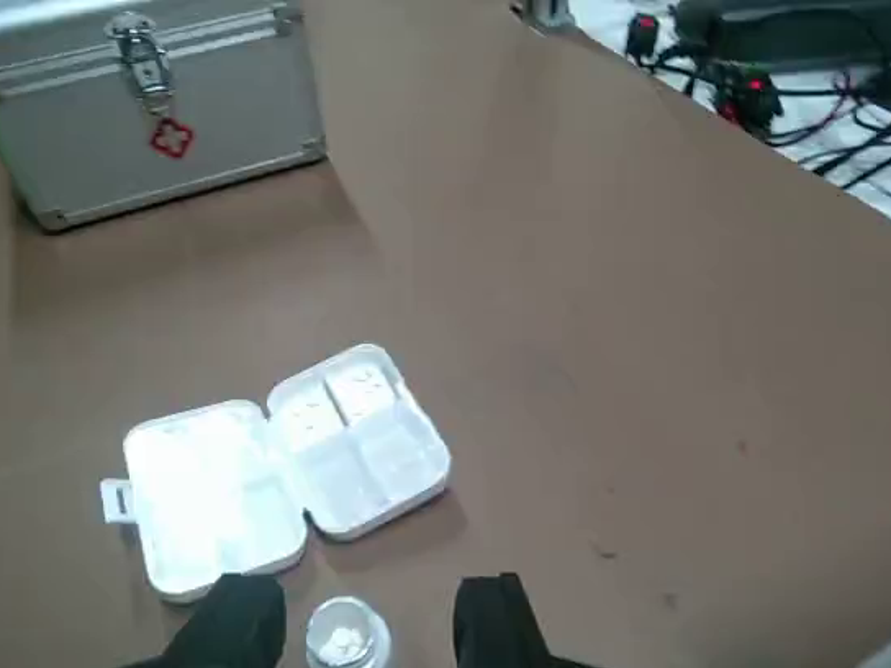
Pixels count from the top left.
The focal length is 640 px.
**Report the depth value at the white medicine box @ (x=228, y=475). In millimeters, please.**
Roughly 334mm.

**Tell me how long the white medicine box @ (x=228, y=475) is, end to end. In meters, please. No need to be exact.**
I make the white medicine box @ (x=228, y=475) about 0.15m.

